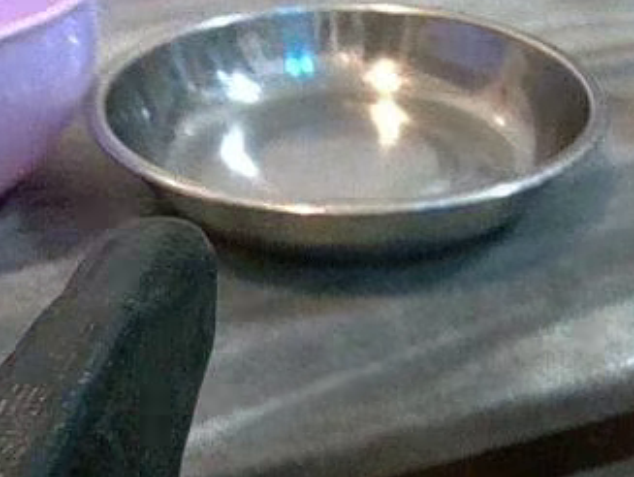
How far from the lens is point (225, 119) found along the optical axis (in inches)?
10.43

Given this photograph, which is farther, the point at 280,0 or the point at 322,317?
the point at 280,0

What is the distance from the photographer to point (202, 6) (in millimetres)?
406

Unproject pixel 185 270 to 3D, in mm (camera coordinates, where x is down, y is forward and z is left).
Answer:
(4, 91, 15)

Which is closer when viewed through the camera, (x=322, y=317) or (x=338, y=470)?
(x=338, y=470)

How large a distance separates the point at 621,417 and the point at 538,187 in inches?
2.38

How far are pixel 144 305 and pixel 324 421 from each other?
9.7cm

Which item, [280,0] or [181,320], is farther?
[280,0]

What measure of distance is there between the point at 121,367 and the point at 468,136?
0.213m

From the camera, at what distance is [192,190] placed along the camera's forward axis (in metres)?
0.203

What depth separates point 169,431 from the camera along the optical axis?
0.085 m

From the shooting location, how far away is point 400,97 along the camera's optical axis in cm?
28.4

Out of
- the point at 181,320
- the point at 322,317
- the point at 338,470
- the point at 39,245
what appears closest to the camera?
the point at 181,320

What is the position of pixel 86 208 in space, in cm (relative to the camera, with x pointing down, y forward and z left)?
(-0.9, 23.9, 6.7)

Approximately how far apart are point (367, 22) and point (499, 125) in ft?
0.221

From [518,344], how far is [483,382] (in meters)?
0.016

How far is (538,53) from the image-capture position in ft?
0.896

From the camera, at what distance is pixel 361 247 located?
205 millimetres

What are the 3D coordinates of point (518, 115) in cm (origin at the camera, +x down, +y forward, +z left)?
(-4.3, 27.0, -7.1)

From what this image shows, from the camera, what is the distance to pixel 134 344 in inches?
2.90

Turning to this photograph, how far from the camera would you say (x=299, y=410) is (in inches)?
6.75

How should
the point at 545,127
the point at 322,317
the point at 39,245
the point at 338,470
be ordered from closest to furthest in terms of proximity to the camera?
the point at 338,470
the point at 322,317
the point at 39,245
the point at 545,127

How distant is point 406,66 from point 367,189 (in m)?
0.069
